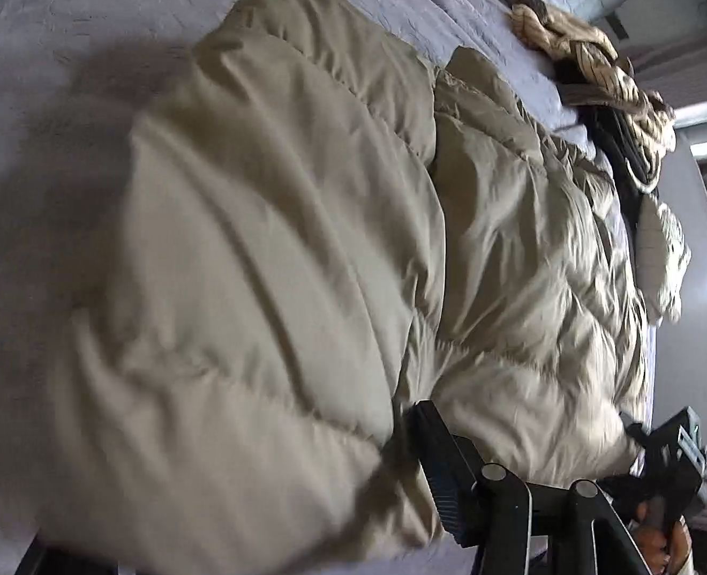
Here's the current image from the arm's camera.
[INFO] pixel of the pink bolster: pink bolster not visible
[INFO] the point at [465, 444] depth (from camera) (cm): 8.7
[INFO] viewer distance to the puffy beige coat at pixel [287, 255] (cm): 8.0
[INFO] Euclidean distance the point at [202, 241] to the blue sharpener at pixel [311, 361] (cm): no blue sharpener in view
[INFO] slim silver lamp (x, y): no slim silver lamp in view
